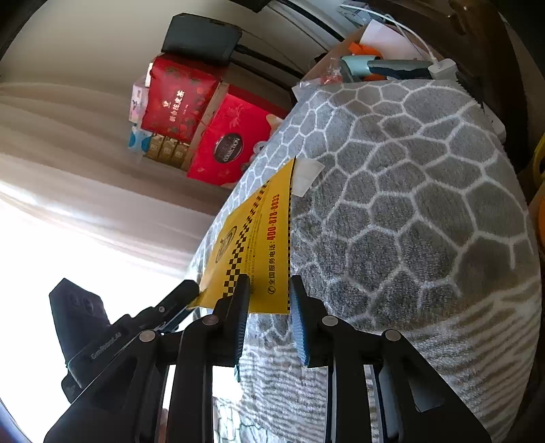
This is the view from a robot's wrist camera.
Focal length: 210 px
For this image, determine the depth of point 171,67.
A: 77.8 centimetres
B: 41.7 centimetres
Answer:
B
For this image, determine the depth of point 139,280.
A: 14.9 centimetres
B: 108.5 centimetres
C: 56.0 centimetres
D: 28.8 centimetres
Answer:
C
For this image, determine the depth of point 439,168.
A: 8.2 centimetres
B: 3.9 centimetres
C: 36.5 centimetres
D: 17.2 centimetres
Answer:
A
